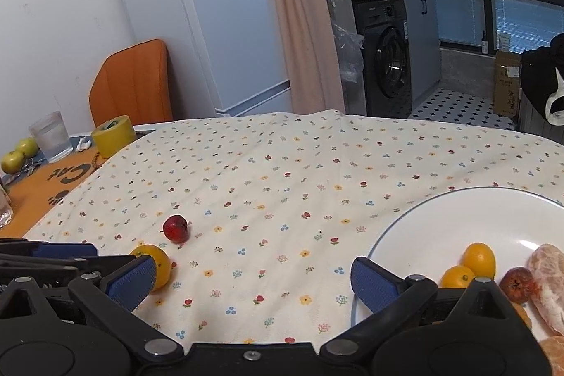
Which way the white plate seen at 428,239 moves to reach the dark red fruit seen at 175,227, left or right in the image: left.
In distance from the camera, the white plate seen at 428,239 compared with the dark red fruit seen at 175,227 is closer.
